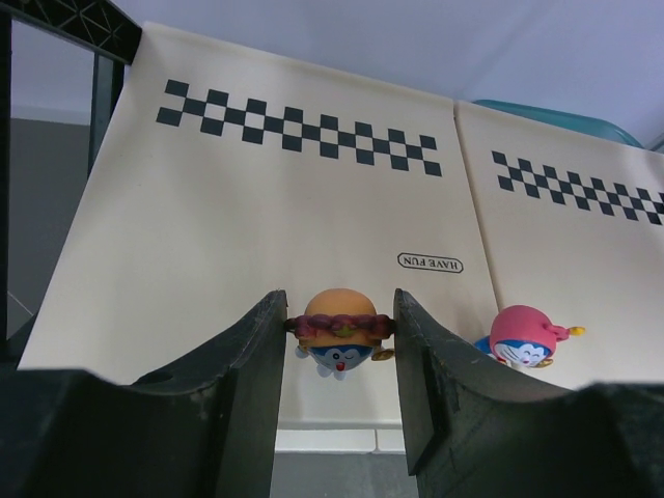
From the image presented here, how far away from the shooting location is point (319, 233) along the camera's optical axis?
228 mm

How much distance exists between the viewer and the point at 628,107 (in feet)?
2.153

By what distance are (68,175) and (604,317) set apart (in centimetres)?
52.1

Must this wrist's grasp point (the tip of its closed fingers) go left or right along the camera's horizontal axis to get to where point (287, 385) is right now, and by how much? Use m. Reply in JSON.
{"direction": "left", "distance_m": 0.023}

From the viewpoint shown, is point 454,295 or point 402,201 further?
point 402,201

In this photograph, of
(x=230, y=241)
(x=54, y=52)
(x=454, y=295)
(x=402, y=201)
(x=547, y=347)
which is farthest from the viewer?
(x=54, y=52)

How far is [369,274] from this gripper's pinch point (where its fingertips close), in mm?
76

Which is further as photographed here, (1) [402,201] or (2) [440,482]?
(1) [402,201]

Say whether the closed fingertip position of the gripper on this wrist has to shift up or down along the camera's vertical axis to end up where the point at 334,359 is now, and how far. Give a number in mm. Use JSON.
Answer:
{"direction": "down", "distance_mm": 18}

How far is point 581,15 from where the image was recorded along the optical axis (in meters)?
0.500

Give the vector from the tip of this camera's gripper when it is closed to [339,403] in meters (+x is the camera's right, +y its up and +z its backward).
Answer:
(0.000, -0.050, -0.034)

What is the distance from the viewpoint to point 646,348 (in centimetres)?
25.7

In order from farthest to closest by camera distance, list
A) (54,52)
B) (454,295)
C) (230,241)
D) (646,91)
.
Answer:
(646,91)
(54,52)
(454,295)
(230,241)

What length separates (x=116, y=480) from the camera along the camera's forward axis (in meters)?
0.045

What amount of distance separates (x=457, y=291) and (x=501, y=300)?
3.0 centimetres

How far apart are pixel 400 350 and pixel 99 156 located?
185mm

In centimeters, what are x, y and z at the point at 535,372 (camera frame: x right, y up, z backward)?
(10.9, -6.8, -22.1)

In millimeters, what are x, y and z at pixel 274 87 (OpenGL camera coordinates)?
(-43, 110, -274)

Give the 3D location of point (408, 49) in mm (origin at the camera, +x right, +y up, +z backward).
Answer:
(91, 257, -517)

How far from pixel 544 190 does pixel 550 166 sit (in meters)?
0.030

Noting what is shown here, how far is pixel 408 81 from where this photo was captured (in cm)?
56.0

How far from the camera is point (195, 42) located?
27.1 cm

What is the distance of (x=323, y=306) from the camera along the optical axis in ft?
0.475

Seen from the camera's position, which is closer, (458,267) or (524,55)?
(458,267)

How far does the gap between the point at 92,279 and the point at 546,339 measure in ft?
0.671

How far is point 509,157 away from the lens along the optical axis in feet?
1.029

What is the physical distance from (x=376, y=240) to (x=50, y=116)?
0.461m
